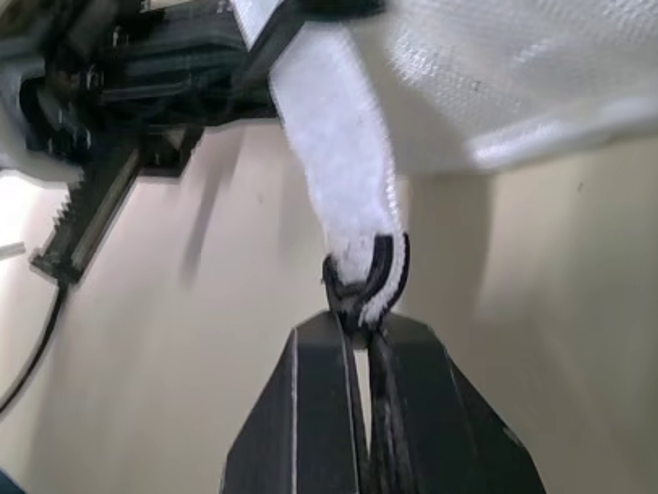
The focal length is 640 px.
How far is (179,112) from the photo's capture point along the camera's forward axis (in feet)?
0.520

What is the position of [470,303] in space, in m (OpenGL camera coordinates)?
(0.032, -0.013, -0.146)

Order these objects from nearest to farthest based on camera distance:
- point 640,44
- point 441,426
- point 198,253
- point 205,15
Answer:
point 441,426 < point 640,44 < point 205,15 < point 198,253

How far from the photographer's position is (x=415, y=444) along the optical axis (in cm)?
6.8

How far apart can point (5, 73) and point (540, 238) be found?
0.140 meters

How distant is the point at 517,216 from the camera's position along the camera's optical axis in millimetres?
141

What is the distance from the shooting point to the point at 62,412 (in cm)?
30.0

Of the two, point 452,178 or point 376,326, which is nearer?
point 376,326

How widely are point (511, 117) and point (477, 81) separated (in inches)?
0.57

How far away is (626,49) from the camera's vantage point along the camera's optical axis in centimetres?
10.0

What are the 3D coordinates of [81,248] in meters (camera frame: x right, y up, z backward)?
(-0.067, -0.001, -0.169)

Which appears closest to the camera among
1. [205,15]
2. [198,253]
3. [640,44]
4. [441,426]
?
[441,426]

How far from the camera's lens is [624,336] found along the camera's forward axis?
12.1 centimetres

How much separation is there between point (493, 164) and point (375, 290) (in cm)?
6.6

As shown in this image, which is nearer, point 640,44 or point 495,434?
point 495,434

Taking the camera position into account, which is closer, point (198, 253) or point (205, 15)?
point (205, 15)

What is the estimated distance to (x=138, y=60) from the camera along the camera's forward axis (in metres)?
0.159

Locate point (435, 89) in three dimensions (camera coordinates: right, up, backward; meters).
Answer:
(0.020, 0.030, -0.123)

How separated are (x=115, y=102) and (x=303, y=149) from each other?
0.285ft

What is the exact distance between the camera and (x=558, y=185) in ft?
0.442

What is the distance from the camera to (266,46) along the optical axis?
9.7 cm

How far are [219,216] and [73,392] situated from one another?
13.3 cm

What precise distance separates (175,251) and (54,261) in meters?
0.083
